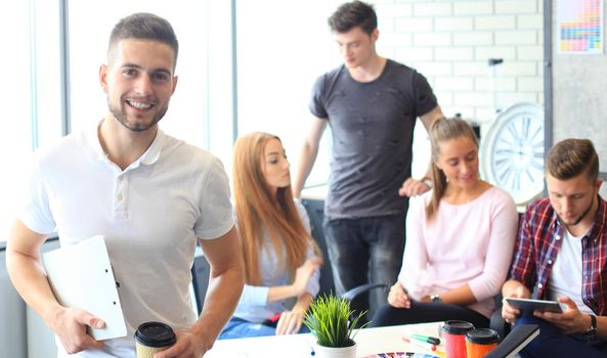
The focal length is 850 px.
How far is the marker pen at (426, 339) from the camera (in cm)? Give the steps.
Opposite edges: (410, 334), (440, 342)
True span across the view ≈ 9.2 cm
Apparent span = sqrt((440 - 410)^2 + (342 - 334)^2) = 31 px
Depth = focal length * true span / apparent span = 850 * 9.2 / 31 = 252.3 cm
